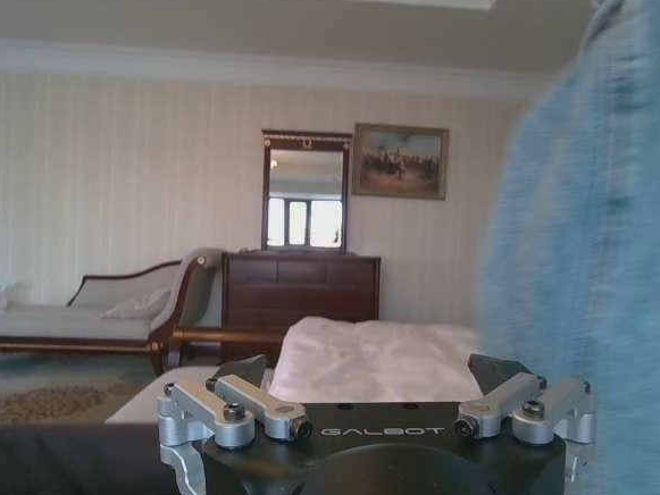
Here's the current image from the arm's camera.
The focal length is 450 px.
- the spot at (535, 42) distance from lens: 3.26 m
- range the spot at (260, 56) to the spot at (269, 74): 0.15 m
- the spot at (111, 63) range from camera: 3.71 m
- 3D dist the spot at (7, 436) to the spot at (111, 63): 3.80 m
